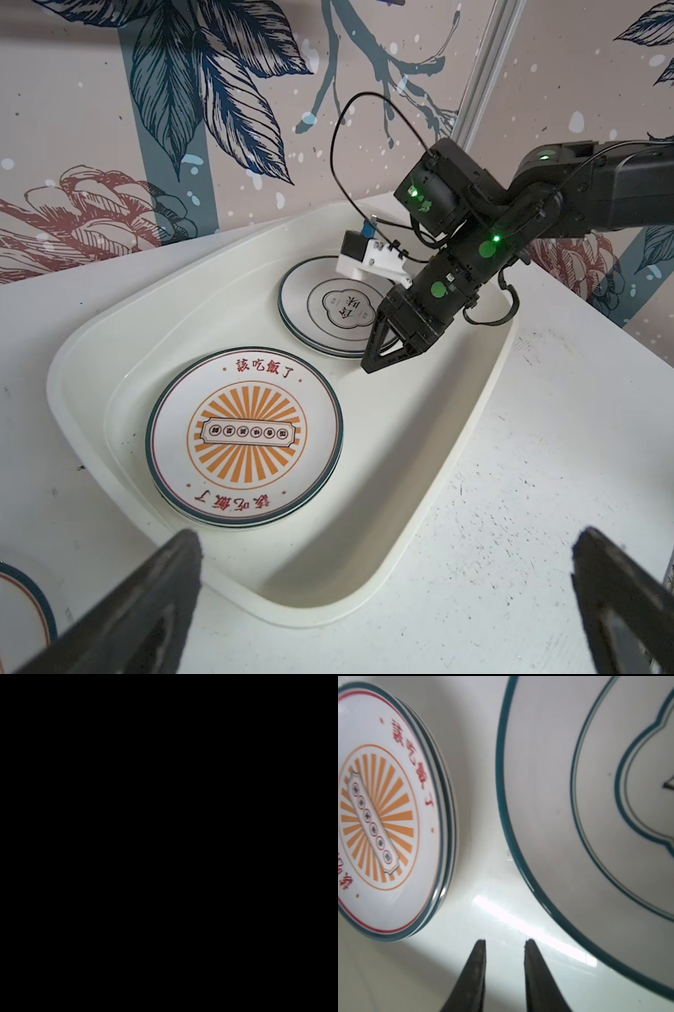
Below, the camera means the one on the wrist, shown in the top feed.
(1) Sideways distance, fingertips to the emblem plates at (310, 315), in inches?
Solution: 4 in left.
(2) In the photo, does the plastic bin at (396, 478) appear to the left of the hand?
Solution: Nope.
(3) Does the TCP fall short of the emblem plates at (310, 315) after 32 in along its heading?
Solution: Nope.
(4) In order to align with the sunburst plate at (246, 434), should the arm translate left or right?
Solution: Left.
